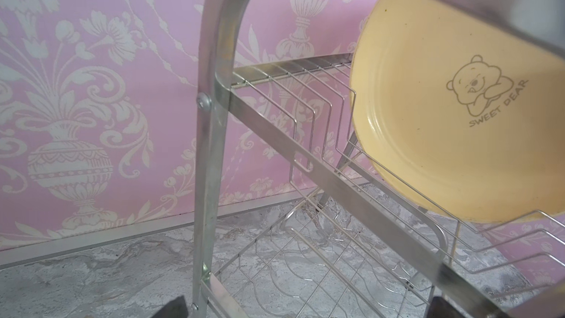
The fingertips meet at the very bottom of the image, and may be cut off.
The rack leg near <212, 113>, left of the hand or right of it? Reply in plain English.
Relative to the gripper, the rack leg near <212, 113> is on the left.
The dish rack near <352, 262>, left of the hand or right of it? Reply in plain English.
Relative to the gripper, the dish rack near <352, 262> is on the right.
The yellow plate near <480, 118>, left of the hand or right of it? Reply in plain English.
Relative to the gripper, the yellow plate near <480, 118> is on the right.
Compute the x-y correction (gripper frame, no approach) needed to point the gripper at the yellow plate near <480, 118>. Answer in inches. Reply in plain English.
In the end effector's frame, pointing the fingers straight at the yellow plate near <480, 118> calls for a shift of 5.7 in right and 1.2 in up.
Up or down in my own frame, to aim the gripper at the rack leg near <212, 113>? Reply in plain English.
For pointing at the rack leg near <212, 113>, the required vertical shift in the end effector's frame is up.
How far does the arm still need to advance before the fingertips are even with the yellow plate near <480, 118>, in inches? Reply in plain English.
The remaining forward travel before the fingers are even with the yellow plate near <480, 118> is 5.3 in.
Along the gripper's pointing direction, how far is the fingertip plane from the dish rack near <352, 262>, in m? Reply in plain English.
Looking down the gripper's axis, the fingertips are behind the dish rack near <352, 262> by 0.299 m.
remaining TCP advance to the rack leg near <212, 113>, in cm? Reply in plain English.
The approach-axis offset between the TCP and the rack leg near <212, 113> is 7.0 cm.
